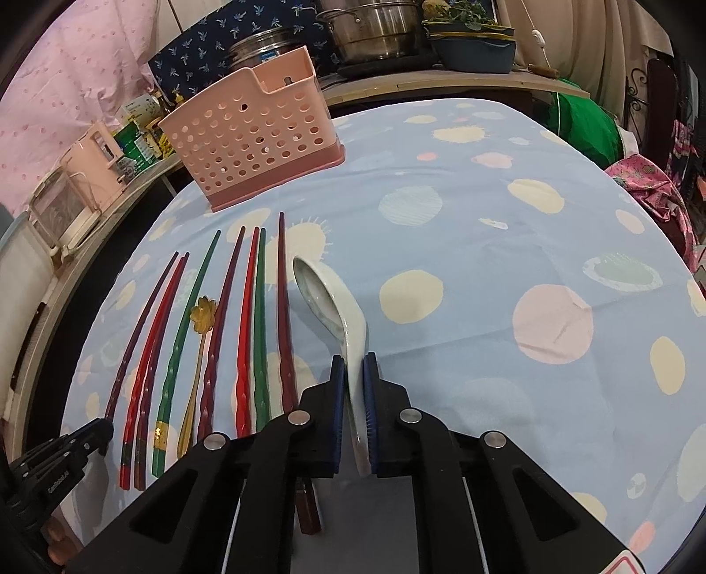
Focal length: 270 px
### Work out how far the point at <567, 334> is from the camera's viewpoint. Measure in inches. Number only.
4

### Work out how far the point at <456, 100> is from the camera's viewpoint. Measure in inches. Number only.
15

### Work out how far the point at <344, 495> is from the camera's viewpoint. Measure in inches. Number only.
4

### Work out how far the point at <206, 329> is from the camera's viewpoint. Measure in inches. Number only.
7

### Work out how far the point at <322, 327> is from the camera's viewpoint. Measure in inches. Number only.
6

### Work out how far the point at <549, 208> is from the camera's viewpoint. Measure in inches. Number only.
6

